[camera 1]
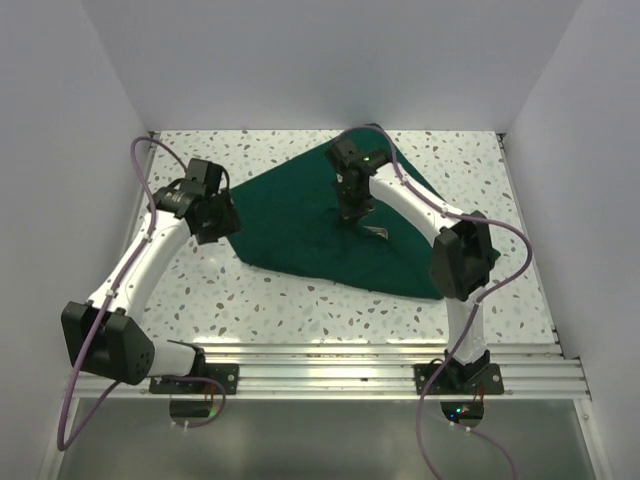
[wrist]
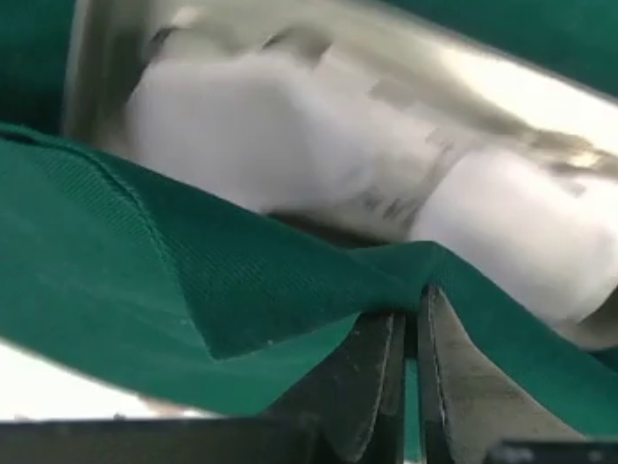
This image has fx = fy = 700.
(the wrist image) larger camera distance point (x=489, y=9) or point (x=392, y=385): Point (x=489, y=9)
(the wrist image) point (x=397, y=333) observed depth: 11.2cm
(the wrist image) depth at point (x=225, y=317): 13.7cm
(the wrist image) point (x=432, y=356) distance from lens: 10.0cm
